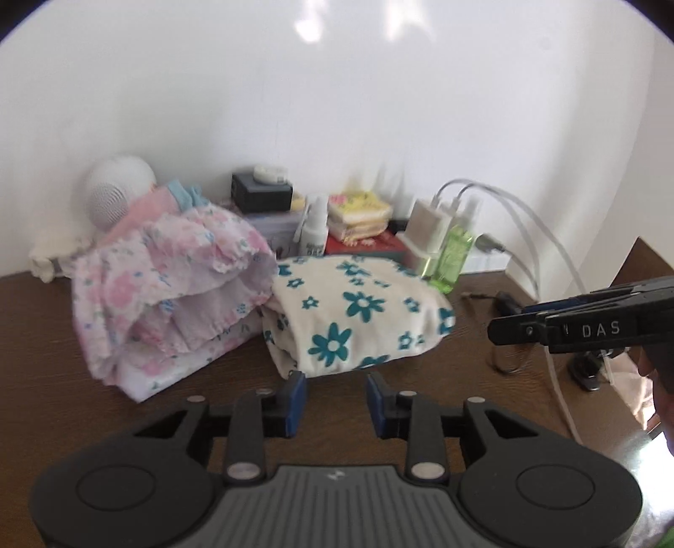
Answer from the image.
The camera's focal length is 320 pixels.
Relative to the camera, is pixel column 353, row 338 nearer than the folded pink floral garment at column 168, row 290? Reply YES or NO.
NO

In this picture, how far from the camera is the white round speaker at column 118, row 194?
approximately 231 millimeters

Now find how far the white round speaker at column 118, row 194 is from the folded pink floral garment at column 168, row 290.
approximately 148 millimeters

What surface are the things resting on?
A dark brown wooden tabletop

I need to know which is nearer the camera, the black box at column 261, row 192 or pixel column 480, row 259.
the black box at column 261, row 192

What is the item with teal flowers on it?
It is a folded white cloth with a teal flower print.

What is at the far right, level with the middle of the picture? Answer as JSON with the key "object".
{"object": "black gripper-like device with white lettering"}

